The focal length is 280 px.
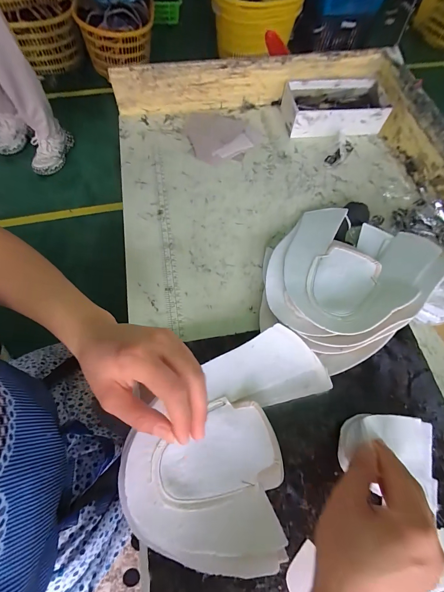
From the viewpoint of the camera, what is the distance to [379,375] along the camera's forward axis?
342mm

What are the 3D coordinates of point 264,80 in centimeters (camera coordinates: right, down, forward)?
(8.4, -42.0, 53.6)

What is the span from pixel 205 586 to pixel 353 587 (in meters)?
0.145

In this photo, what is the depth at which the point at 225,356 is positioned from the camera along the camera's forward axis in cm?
32.2

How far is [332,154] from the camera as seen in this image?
517 mm

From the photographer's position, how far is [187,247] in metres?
0.432

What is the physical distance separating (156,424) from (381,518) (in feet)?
0.603

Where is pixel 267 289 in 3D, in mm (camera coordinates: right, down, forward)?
(59, -8, 359)

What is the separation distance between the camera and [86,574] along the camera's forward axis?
33.2 centimetres

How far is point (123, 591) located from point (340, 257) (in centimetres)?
52.4

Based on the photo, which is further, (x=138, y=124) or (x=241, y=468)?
(x=138, y=124)

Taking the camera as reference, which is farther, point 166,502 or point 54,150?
point 54,150

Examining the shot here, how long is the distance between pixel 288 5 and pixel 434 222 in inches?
79.19

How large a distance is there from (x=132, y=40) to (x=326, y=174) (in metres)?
1.880

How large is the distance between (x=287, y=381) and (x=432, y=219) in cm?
36.5

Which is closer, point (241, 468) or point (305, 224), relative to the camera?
point (241, 468)

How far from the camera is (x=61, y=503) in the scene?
317 mm

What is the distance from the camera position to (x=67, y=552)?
319 millimetres

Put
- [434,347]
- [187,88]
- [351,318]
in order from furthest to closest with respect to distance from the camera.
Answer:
[187,88], [434,347], [351,318]

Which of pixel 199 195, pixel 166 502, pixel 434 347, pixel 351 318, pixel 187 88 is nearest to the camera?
pixel 166 502

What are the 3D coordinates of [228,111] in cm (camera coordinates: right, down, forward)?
(1.3, -38.7, 57.8)

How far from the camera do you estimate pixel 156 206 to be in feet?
1.503

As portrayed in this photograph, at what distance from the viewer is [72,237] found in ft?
4.504
